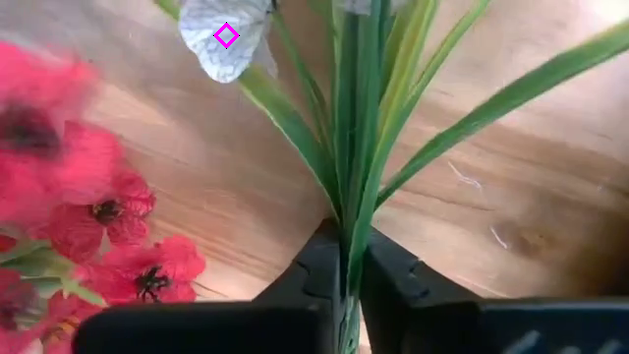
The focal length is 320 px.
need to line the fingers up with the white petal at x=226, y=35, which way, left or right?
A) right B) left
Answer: B
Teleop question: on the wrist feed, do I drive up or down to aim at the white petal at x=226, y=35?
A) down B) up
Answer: B
